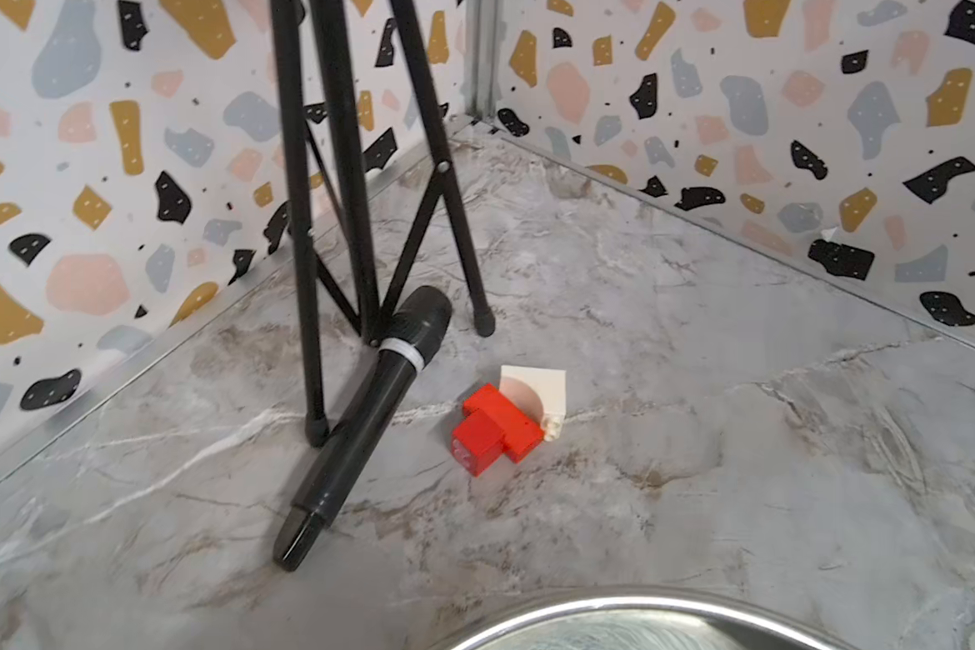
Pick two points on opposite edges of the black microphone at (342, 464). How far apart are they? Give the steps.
True span ≈ 22.6 cm
Endpoints: (286, 569), (438, 290)
Span in the image = √((438 − 286)² + (569 − 290)²) = 318 px
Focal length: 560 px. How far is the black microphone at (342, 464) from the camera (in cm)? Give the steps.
Distance from the camera = focal length × true span ÷ span in the image = 560 × 22.6 ÷ 318 = 39.8 cm
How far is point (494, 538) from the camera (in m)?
0.382
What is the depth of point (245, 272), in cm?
55.5
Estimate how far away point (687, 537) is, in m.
0.381
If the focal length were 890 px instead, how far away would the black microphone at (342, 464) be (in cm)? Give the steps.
Distance from the camera = focal length × true span ÷ span in the image = 890 × 22.6 ÷ 318 = 63.3 cm
